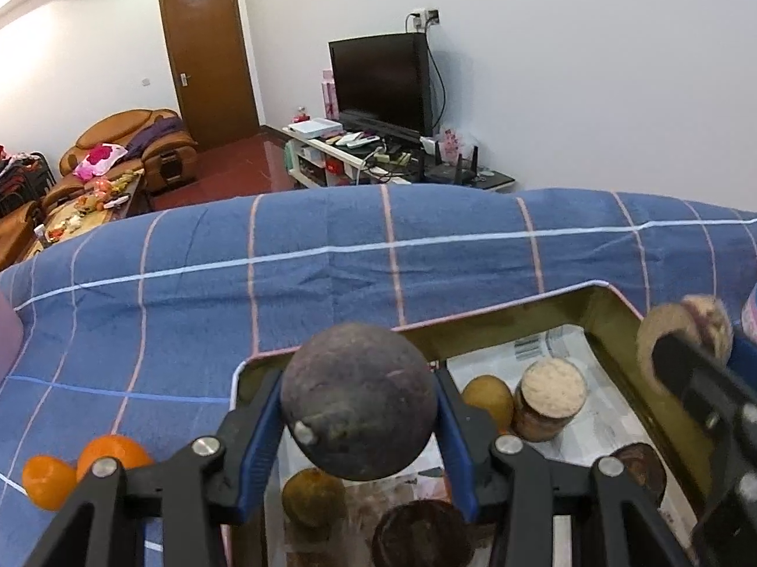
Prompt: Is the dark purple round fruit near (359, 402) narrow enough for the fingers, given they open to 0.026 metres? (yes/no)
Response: no

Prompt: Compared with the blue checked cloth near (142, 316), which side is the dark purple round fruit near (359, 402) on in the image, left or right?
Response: right

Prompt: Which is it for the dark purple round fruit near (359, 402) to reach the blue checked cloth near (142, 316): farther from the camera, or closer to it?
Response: farther

